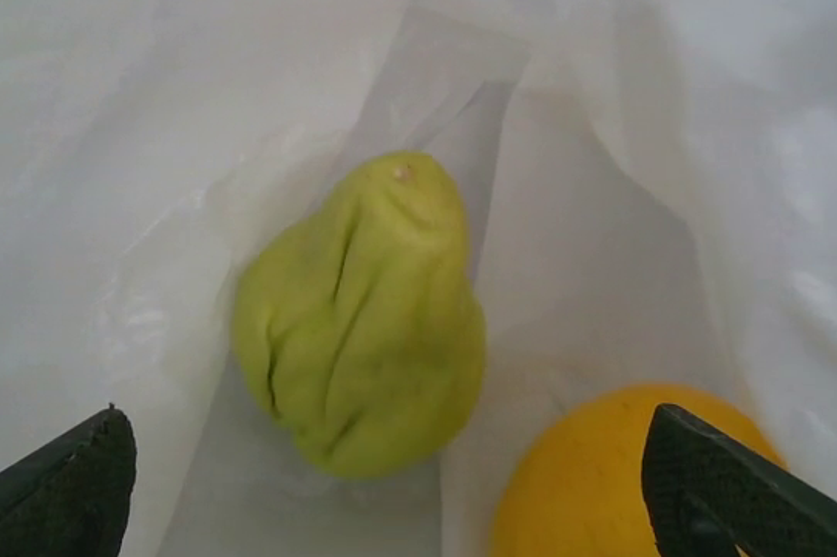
Which half of the photo would a careless crop have to discard to lose the orange citrus ball, left or right?
Right
Should the camera pan right to bring the orange citrus ball to the centre of the shot?
Yes
